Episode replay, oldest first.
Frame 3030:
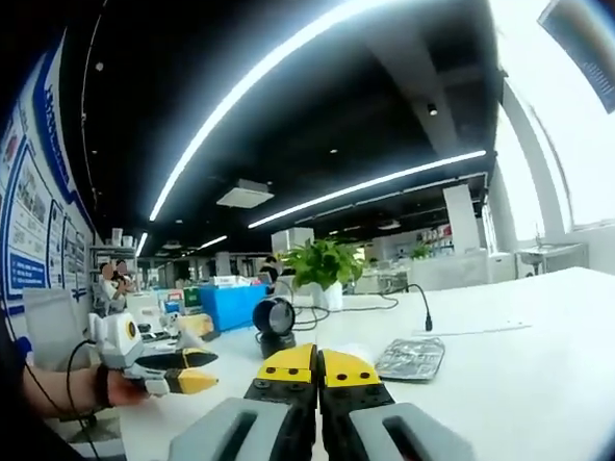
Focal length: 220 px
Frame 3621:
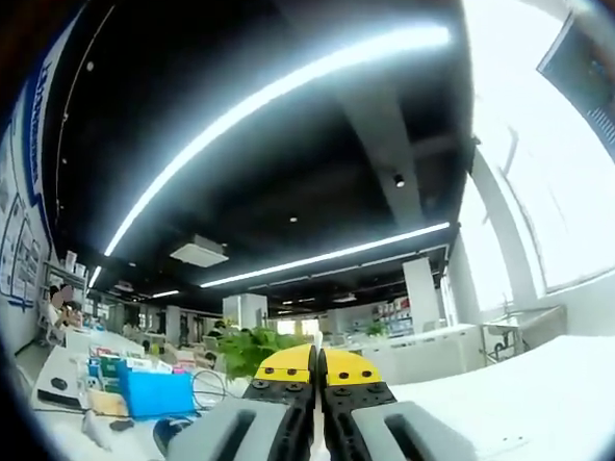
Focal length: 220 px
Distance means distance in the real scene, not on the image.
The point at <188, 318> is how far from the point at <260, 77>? Approximately 519 centimetres
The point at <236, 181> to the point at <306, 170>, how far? Approximately 88 centimetres
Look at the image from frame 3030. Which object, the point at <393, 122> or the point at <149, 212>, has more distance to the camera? The point at <149, 212>
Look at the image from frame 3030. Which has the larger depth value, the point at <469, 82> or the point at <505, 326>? The point at <469, 82>
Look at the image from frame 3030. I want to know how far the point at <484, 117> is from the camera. Approximately 215 centimetres
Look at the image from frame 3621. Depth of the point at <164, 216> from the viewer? Approximately 301 centimetres
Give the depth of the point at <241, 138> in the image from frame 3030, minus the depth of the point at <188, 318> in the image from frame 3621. -175 centimetres
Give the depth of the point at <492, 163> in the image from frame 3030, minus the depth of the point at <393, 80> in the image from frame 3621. 173 centimetres
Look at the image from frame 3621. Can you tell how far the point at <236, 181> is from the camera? Approximately 263 centimetres
